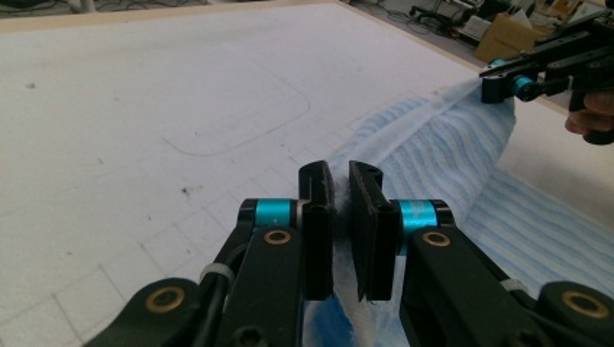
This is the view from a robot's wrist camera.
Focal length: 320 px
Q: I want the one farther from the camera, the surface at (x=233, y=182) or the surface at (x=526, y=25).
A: The surface at (x=526, y=25)
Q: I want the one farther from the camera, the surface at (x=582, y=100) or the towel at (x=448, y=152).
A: The surface at (x=582, y=100)
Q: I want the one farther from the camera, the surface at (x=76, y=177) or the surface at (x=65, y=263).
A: The surface at (x=76, y=177)
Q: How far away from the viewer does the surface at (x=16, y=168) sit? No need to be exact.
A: 18 cm
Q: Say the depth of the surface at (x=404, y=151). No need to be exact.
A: 21 cm
